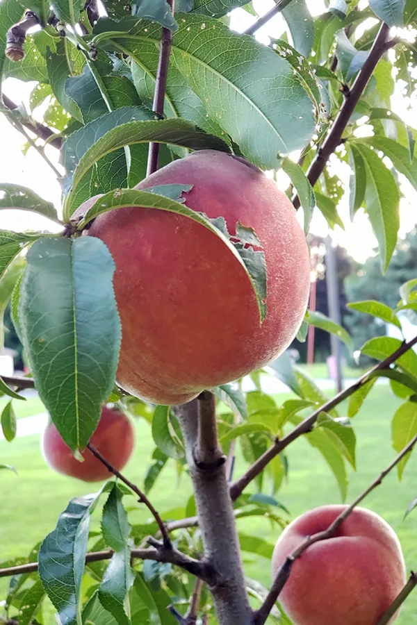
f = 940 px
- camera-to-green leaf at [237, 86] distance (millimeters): 316
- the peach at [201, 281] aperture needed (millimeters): 72
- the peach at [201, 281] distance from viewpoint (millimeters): 288
